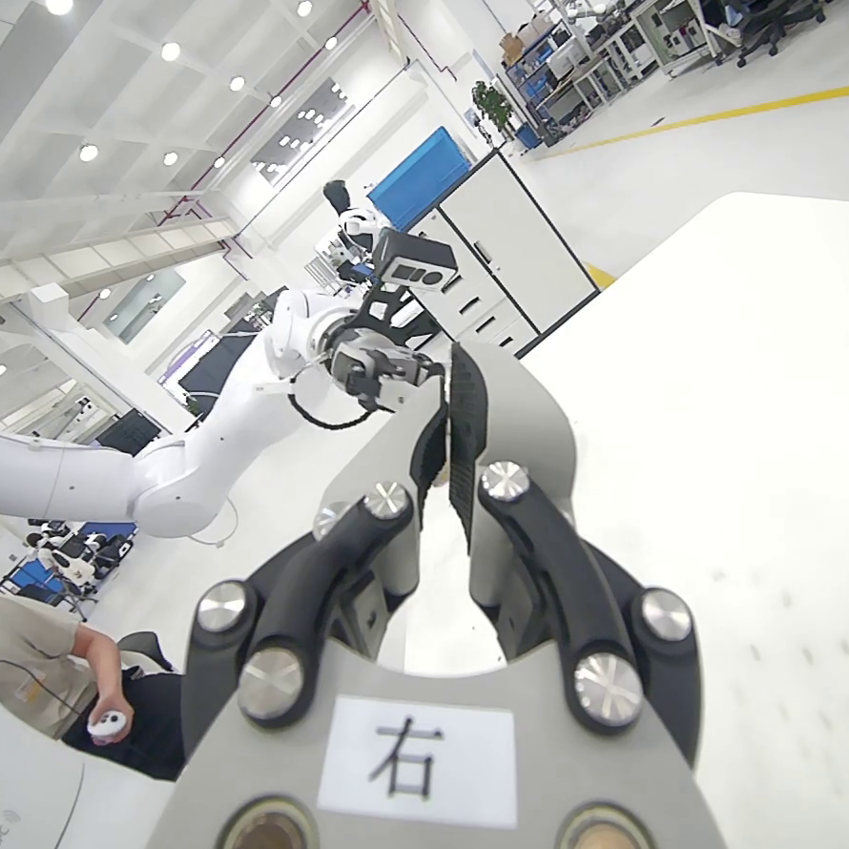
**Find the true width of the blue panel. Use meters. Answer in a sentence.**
The span of the blue panel from edge to edge is 0.3 m.

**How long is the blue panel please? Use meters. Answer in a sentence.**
Judging from the image, the blue panel is about 0.5 m long.

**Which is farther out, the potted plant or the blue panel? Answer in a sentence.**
Of the potted plant and the blue panel, the one with the larger depth is the potted plant.

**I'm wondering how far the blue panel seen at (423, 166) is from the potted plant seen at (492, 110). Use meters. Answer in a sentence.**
The estimated distance from the blue panel to the potted plant is 4.6 m.

